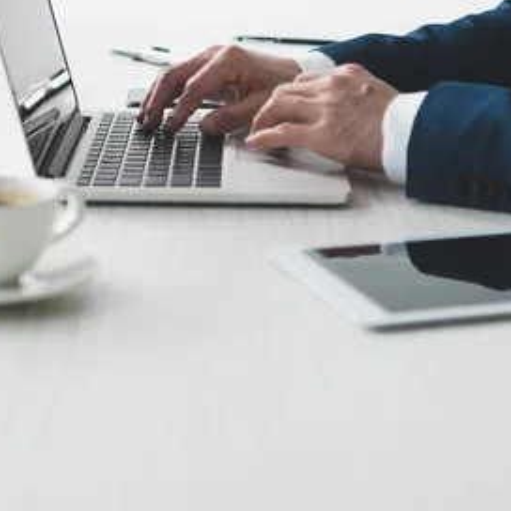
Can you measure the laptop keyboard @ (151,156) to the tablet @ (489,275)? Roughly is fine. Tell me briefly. My estimate is 0.4 meters.
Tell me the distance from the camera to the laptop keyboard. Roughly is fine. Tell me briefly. 1.9 meters, roughly.
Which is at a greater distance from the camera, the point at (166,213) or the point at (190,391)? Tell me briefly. That's the point at (166,213).
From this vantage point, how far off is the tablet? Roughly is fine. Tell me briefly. Close to 1.6 meters.
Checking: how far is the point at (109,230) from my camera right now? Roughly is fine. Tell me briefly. Depth: 1.7 meters.
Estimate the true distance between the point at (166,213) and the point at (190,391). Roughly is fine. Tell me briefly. approx 0.3 meters
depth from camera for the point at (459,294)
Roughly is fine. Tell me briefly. 1.6 meters.
